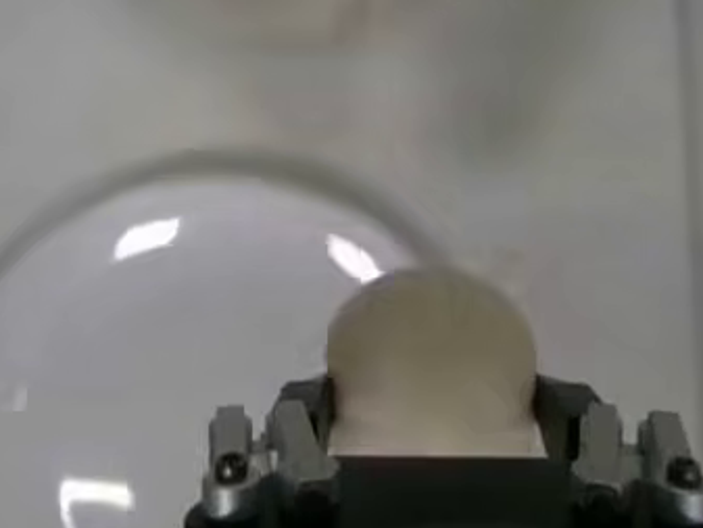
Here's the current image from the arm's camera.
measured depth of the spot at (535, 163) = 46 cm
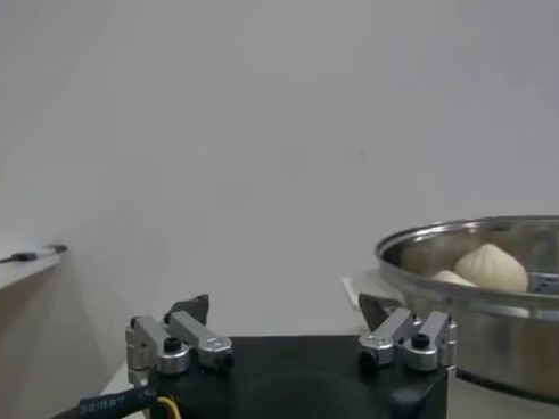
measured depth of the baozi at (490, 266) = 42 cm
